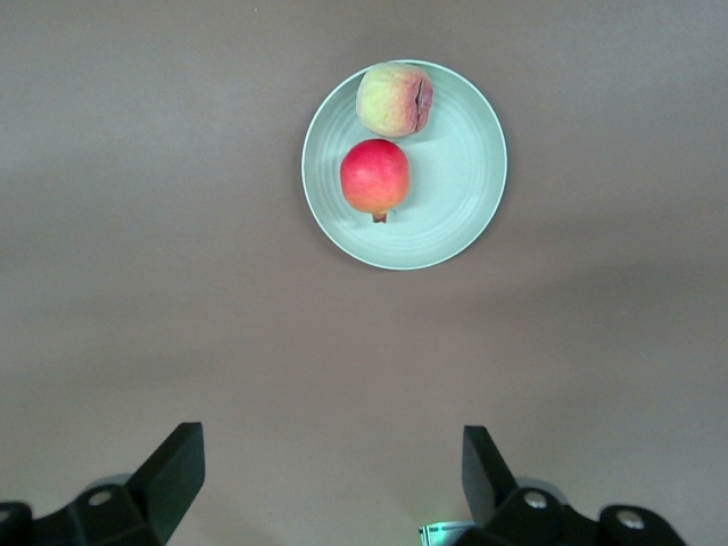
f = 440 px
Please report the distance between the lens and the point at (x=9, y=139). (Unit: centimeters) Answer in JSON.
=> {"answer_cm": 52}
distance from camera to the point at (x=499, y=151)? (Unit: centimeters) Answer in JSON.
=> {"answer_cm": 48}
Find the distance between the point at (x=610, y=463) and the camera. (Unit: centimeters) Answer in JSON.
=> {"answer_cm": 58}
